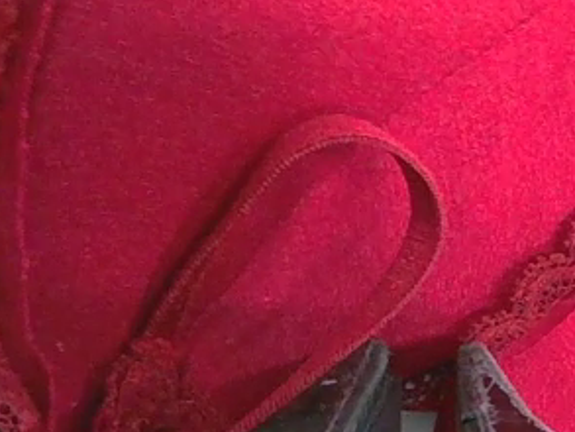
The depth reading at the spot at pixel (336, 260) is 13 cm.
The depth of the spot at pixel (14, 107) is 11 cm.
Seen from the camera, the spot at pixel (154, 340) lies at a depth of 12 cm.
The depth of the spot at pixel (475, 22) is 12 cm.
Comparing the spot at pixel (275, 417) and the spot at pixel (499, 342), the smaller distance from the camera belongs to the spot at pixel (275, 417).
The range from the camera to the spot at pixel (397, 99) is 12 cm.
